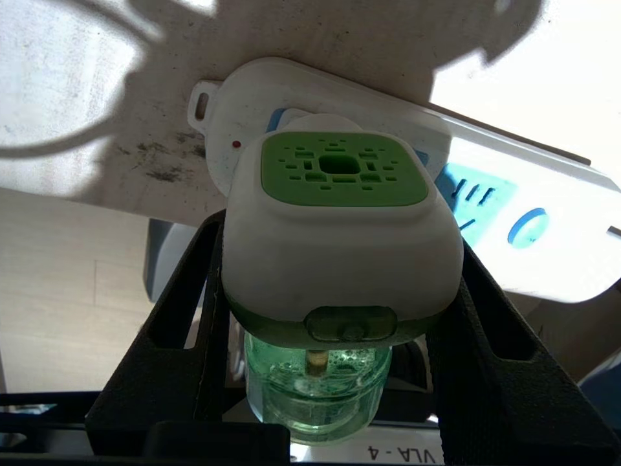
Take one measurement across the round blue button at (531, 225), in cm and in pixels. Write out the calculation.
Actual size ≈ 2.0 cm
Edge pixels: (512, 245), (545, 212)
Size in pixels = √((545 − 512)² + (245 − 212)²) = 47 px
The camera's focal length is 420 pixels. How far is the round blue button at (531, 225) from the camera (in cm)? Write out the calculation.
Distance = focal length × actual size / size in pixels = 420 × 2.0 / 47 = 17.9 cm
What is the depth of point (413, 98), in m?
0.164
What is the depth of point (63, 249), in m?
1.176
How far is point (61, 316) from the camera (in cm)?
133.6
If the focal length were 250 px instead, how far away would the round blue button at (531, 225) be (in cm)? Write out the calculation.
Distance = focal length × actual size / size in pixels = 250 × 2.0 / 47 = 10.6 cm
